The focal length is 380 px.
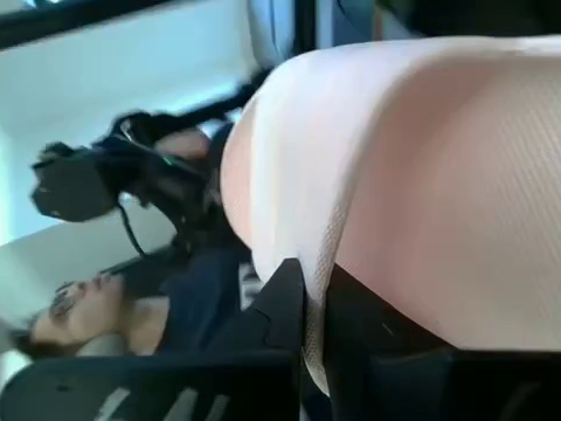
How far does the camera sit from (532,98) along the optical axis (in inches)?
4.52

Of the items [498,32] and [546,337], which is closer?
[546,337]

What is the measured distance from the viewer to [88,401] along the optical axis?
36mm

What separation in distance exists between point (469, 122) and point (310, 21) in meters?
0.69

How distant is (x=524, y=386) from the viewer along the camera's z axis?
0.04 metres

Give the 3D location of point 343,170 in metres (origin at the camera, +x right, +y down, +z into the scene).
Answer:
(0.014, -0.009, 0.088)

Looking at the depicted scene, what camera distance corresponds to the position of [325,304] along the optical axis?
0.08 metres

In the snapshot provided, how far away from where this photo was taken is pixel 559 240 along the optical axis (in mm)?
128

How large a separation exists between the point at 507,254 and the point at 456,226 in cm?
2.0

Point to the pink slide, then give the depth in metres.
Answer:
(318, 350), 0.091 metres

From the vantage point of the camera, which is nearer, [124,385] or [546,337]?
[124,385]

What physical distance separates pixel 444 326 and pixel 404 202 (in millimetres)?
50

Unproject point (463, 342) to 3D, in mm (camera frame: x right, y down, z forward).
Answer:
(69, 50, 143)

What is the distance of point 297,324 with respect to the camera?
6.8 cm

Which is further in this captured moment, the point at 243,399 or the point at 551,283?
the point at 551,283

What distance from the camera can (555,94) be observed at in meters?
0.11

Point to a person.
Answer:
(71, 322)

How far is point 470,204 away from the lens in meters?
0.14

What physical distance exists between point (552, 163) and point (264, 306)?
108 millimetres
